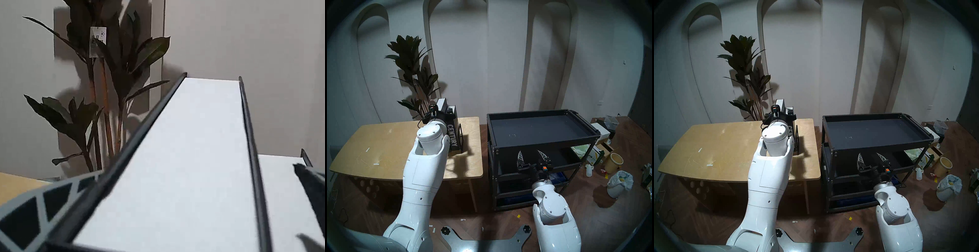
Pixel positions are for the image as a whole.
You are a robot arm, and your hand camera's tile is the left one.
Does the camera see point (9,36) at a greater distance than point (152,31)?
(A) Yes
(B) No
Answer: (A) Yes
how far between point (288,3) and point (107,122)
(A) 25 cm
(B) 102 cm
(C) 51 cm
(D) 204 cm
Answer: (B) 102 cm
Compute the depth of point (230,57) in camera coordinates.
(A) 74 cm
(B) 291 cm
(C) 37 cm
(D) 146 cm
Answer: (D) 146 cm
In this picture, how far from the camera is point (107,122)?
(A) 78 cm
(B) 142 cm
Answer: (B) 142 cm
Taking 70 cm as the threshold, is point (235,25) beyond it from the camera?
(A) Yes
(B) No
Answer: (A) Yes
Guess how far point (293,19) is from the lens.
(A) 285 cm
(B) 131 cm
(C) 620 cm
(D) 60 cm
Answer: (B) 131 cm
